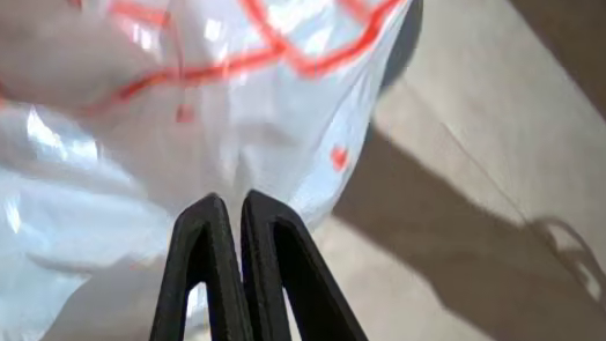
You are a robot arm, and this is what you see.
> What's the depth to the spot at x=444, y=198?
Roughly 69.0 cm
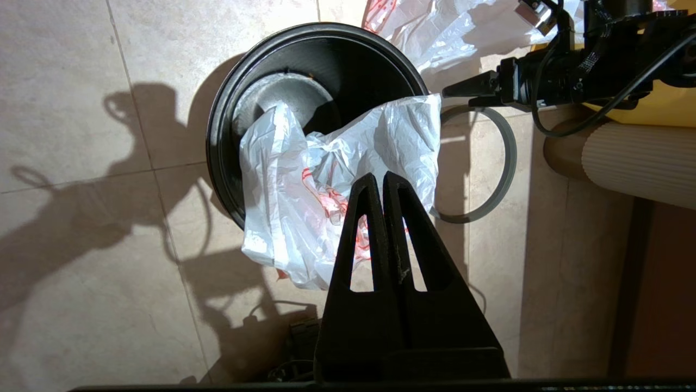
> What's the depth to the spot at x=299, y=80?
Roughly 60.5 cm
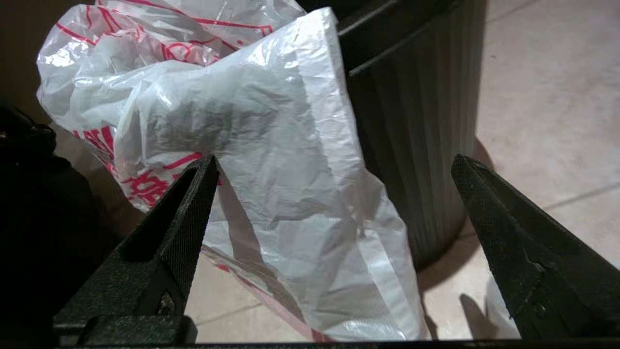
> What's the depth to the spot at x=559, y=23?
Roughly 40.2 cm
